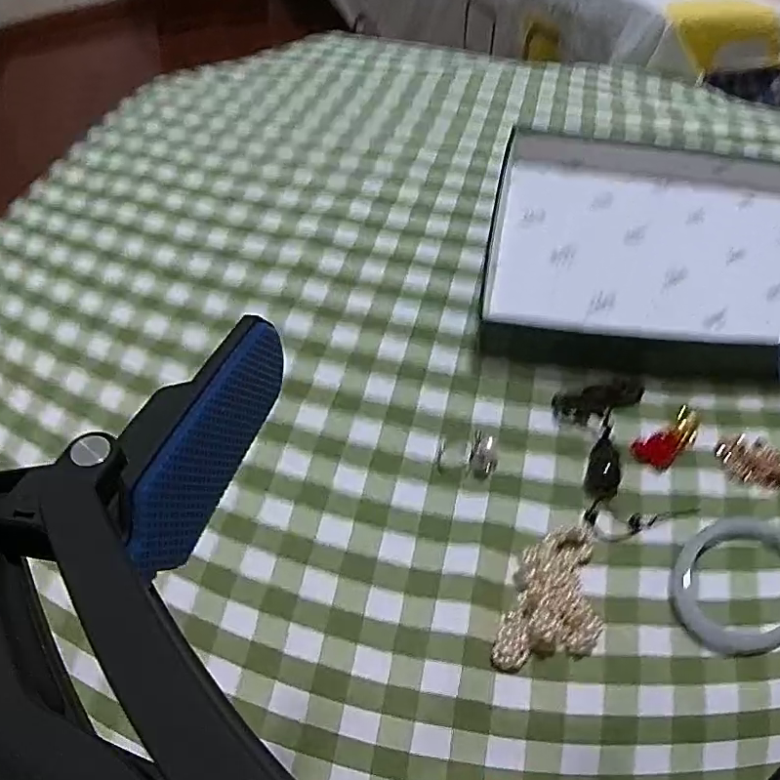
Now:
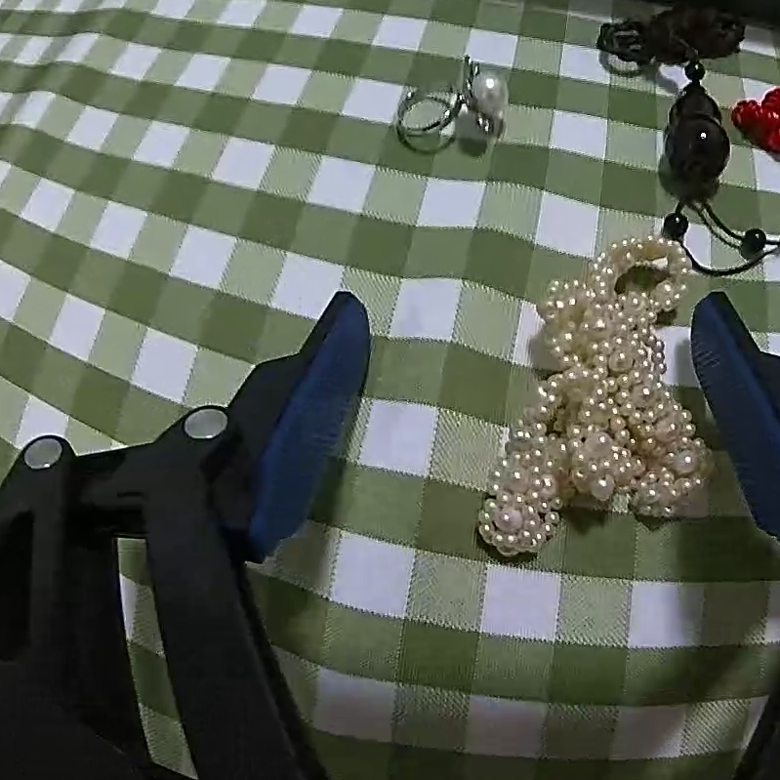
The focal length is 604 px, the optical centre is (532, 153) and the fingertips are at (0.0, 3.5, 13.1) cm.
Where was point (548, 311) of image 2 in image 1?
[522, 561]
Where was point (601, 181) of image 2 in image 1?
[551, 491]
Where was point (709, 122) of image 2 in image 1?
[609, 462]
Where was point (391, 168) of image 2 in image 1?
[437, 485]
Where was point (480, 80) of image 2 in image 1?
[483, 443]
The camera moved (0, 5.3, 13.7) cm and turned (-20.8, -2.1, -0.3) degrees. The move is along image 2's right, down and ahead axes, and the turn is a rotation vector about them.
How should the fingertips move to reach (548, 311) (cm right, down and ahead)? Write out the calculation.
In image 1: (522, 561)
Lens distortion: too large to triangulate
Depth ≈ 12.2 cm
Right of the camera = (x - centre x) × depth / focal length = (548 - 532) × 12.2 / 604 = 0.3 cm
Down from the camera = (y - centre y) × depth / focal length = (311 - 153) × 12.2 / 604 = 3.2 cm
Offset = (right, down, depth) - fingertips = (0.3, 3.2, 12.2) - (0.0, 3.5, 13.1) = (0.3, -0.3, -0.9) cm
Between the fingers? yes
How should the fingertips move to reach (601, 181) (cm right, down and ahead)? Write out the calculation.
In image 1: (551, 491)
Lens distortion: too large to triangulate
Depth ≈ 15.3 cm
Right of the camera = (x - centre x) × depth / focal length = (601 - 532) × 15.3 / 604 = 1.7 cm
Down from the camera = (y - centre y) × depth / focal length = (181 - 153) × 15.3 / 604 = 0.7 cm
Offset = (right, down, depth) - fingertips = (1.7, 0.7, 15.3) - (0.0, 3.5, 13.1) = (1.7, -2.8, 2.2) cm
Between the fingers? no
